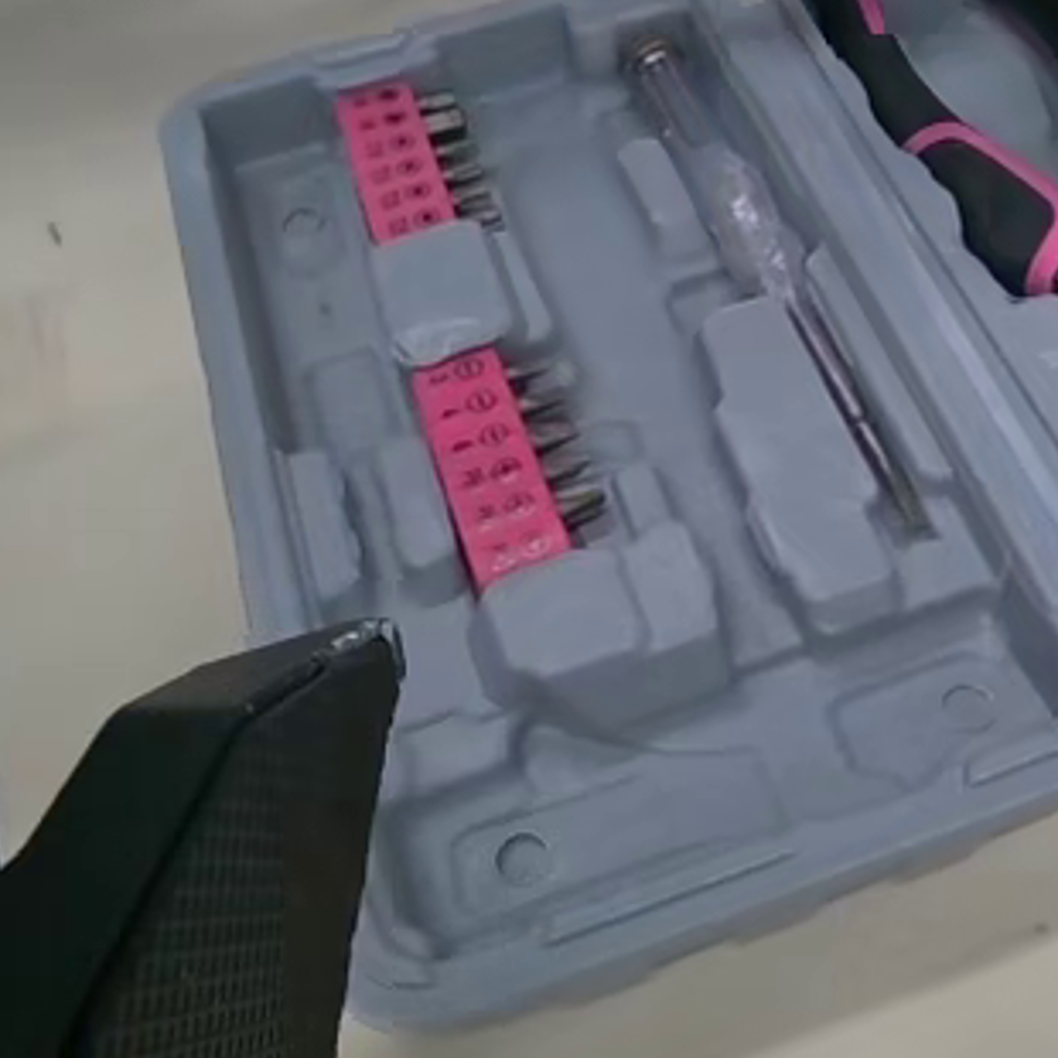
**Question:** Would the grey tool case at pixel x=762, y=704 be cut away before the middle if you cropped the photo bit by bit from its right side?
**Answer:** yes

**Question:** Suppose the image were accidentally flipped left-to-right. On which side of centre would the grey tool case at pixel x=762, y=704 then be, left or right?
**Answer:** left

